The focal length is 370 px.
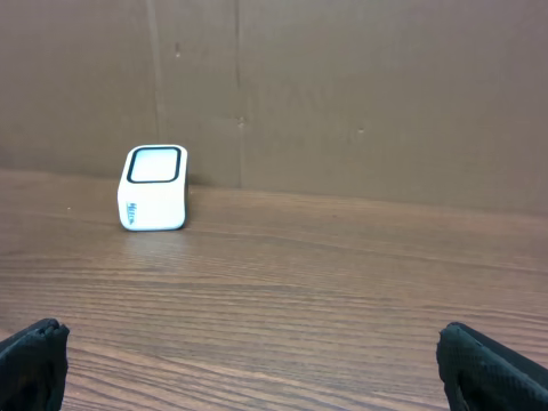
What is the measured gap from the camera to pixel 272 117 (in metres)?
0.594

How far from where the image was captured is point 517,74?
0.511 m

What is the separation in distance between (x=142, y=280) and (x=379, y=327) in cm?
25.7

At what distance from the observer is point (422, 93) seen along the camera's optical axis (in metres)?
0.540

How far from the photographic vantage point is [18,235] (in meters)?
0.491

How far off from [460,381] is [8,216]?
2.093 feet

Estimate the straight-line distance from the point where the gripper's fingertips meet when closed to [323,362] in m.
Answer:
0.247

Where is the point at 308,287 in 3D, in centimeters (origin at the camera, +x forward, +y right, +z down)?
(41.0, 3.8, 9.0)

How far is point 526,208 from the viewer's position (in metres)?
0.582

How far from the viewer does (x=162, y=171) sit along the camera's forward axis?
1.708ft

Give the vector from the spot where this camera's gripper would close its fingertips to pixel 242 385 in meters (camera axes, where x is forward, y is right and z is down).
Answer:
(0.199, -0.022, 0.109)

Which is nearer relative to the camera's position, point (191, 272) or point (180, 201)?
point (191, 272)

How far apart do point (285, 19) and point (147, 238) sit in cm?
36.6

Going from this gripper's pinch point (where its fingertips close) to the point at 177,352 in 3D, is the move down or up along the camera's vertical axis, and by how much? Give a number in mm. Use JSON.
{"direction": "down", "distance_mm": 94}

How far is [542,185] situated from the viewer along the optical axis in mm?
564

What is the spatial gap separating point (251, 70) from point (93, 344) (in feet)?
1.419

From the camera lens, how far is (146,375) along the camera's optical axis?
0.299 metres

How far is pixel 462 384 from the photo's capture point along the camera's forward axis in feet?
0.281

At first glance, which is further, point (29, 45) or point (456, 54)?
point (29, 45)

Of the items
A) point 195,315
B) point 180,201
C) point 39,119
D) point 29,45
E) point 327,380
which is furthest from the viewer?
point 39,119

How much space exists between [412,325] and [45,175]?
0.691 metres

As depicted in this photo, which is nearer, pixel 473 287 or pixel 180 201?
pixel 473 287

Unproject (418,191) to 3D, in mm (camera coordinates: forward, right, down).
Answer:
(602, 231, -23)

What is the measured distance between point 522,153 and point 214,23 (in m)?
0.496

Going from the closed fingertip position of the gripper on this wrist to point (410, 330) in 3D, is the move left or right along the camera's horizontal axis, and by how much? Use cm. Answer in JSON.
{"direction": "right", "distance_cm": 13.2}

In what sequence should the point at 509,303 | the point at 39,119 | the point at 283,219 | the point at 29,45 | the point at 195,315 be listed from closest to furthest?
the point at 195,315 < the point at 509,303 < the point at 283,219 < the point at 29,45 < the point at 39,119

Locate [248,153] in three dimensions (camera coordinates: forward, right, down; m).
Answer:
(0.627, -0.044, -0.088)
